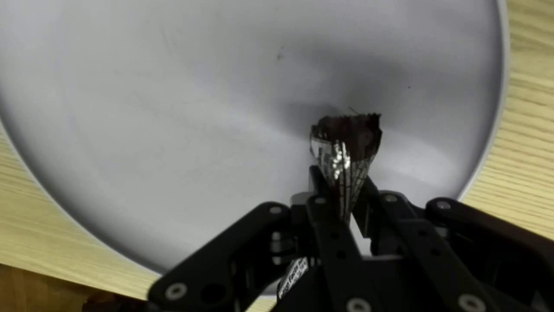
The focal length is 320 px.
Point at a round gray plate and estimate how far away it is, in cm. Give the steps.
Location: (166, 94)
Edges: (9, 135), (491, 135)
Apparent span = 491 - 9 = 482 px
True span ~ 26.5 cm
Distance from the camera = focal length * true span / apparent span = 320 * 26.5 / 482 = 17.6 cm
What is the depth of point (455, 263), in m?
0.083
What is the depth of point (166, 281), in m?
0.085
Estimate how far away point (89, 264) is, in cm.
25.8
